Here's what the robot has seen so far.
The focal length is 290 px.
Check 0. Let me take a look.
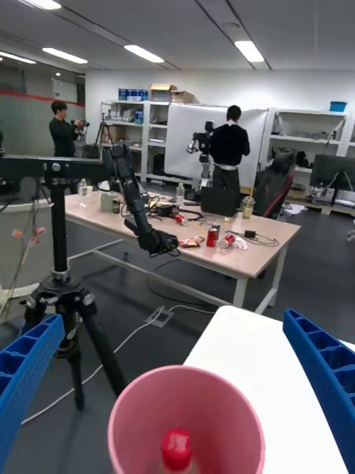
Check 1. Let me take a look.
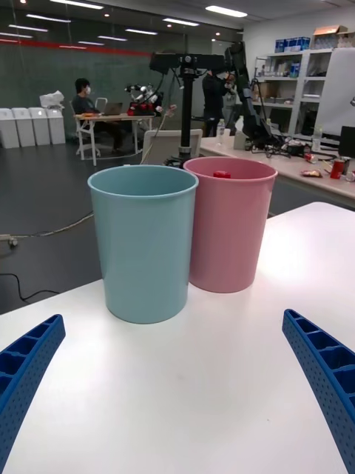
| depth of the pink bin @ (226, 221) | 0.48 m |
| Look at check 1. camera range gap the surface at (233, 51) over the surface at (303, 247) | 0.16 m |
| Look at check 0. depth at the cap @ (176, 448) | 0.29 m |
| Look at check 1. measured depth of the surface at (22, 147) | 6.41 m |
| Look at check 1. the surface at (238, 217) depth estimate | 0.47 m |
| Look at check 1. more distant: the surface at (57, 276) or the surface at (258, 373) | The surface at (57, 276) |
